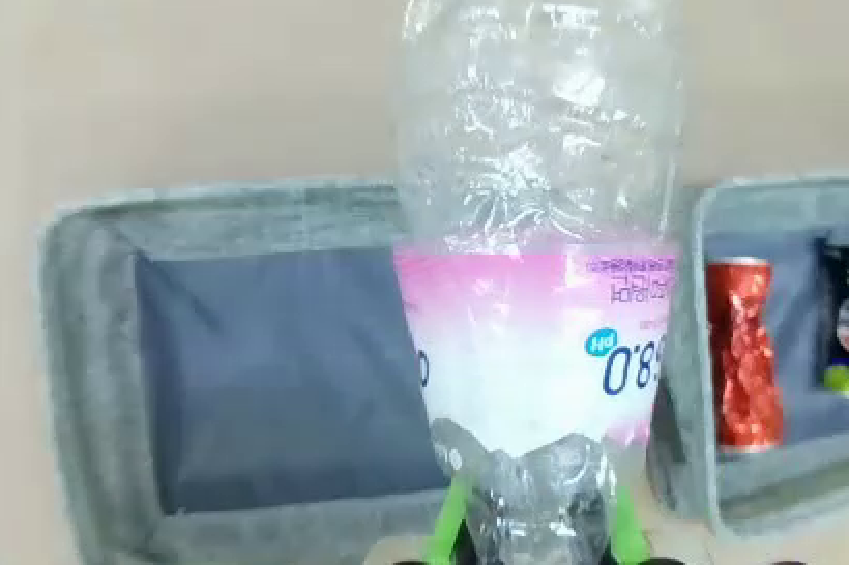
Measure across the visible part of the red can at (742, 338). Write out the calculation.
Real size ≈ 12.2 cm
Edge pixels: (737, 257), (751, 451)
Apparent size = √((751 - 737)² + (451 - 257)²) = 195 px
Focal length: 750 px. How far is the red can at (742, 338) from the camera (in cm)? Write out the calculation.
Distance from the camera = focal length × real size / apparent size = 750 × 12.2 / 195 = 46.9 cm
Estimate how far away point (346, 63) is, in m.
0.445
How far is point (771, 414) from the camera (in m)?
0.454
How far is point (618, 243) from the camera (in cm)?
11.1
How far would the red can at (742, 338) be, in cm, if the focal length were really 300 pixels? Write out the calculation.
Distance from the camera = focal length × real size / apparent size = 300 × 12.2 / 195 = 18.8 cm
